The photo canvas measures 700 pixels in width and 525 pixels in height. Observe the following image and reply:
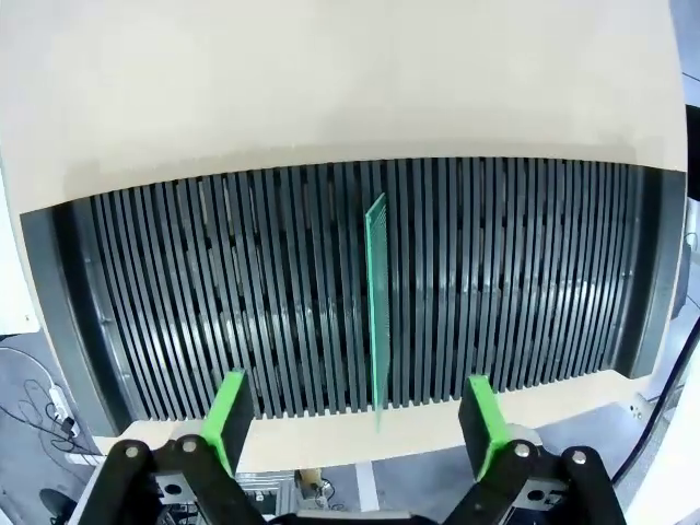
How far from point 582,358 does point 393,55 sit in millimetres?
278

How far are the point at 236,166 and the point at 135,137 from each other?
0.078 m

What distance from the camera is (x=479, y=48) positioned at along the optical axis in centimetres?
22.6

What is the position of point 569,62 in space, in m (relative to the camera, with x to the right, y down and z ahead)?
(0.165, -0.157, 0.229)

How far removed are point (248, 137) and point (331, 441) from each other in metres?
0.247

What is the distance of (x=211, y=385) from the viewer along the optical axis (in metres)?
0.263

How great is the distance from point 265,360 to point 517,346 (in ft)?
0.608

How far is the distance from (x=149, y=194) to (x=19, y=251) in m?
0.153

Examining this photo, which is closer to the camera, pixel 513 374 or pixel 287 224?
pixel 287 224

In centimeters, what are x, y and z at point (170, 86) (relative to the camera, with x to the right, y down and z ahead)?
(-11.8, -12.4, 22.0)

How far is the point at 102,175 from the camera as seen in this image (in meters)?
0.234

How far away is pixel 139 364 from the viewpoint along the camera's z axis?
0.257m

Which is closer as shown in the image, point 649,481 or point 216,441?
point 216,441

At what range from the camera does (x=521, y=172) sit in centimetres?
23.1

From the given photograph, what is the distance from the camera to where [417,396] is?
28.0cm

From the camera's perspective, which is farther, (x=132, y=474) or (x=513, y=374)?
(x=513, y=374)

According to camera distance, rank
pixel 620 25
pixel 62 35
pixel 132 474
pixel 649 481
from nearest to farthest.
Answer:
pixel 132 474 → pixel 62 35 → pixel 620 25 → pixel 649 481

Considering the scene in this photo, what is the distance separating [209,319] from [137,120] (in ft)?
0.479

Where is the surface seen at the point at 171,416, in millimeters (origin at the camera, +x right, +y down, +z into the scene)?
(-139, 112, 271)

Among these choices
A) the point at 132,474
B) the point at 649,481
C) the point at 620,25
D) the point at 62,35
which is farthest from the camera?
the point at 649,481

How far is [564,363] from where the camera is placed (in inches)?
11.11

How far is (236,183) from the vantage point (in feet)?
0.731

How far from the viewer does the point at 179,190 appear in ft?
0.723
